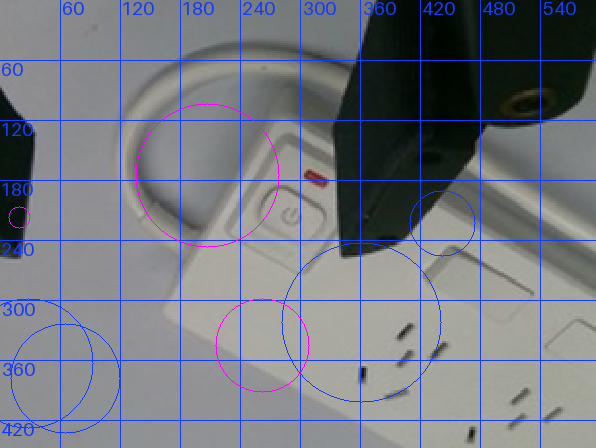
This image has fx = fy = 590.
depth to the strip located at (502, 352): 19.1 cm.
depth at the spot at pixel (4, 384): 25.7 cm.
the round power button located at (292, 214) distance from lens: 17.1 cm.
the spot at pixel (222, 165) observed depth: 19.5 cm.
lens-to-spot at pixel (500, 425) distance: 20.6 cm.
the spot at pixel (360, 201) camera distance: 9.2 cm.
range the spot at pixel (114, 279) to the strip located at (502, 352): 13.9 cm.
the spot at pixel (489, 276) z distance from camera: 17.7 cm.
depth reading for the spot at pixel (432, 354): 19.5 cm.
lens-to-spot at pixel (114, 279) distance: 22.2 cm.
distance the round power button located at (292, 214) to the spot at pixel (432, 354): 6.7 cm.
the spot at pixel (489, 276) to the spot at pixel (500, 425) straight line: 6.1 cm.
